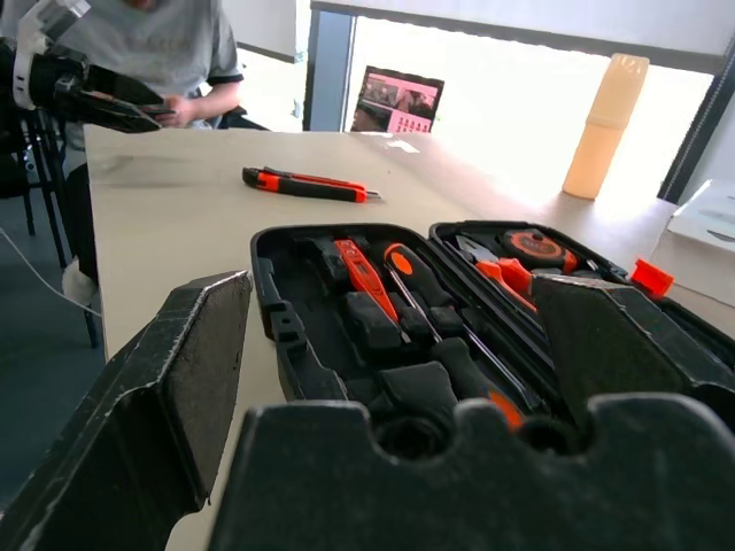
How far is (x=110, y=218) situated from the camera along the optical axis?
0.382 meters

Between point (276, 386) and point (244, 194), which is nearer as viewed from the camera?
point (276, 386)

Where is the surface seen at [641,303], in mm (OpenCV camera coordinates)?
(45, 5, 71)

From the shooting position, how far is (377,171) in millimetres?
607

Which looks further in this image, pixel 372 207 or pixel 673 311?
pixel 372 207

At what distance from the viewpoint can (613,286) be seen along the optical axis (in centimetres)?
7.8

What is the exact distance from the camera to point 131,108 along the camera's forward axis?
46.9cm

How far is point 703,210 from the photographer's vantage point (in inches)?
17.51

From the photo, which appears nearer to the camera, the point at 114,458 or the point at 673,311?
the point at 114,458

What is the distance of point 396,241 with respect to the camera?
0.373m

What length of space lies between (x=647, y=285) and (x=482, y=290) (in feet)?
0.501

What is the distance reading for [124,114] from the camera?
1.524 ft

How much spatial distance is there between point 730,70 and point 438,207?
493 mm

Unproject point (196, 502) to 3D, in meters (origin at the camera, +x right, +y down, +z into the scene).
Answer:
(-0.025, 0.035, 0.067)

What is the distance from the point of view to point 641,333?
0.214 feet

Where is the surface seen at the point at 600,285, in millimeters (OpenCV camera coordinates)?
(42, 2, 80)

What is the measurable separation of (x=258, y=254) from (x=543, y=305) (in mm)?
258

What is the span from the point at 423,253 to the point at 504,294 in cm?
7.9

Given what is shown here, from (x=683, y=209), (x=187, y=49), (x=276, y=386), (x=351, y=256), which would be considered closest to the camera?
(x=276, y=386)

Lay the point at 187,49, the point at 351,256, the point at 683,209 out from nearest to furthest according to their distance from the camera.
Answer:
1. the point at 351,256
2. the point at 683,209
3. the point at 187,49

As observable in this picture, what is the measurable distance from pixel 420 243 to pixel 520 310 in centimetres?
11.1

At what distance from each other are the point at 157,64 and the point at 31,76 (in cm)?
56.3

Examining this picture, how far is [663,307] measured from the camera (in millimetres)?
322
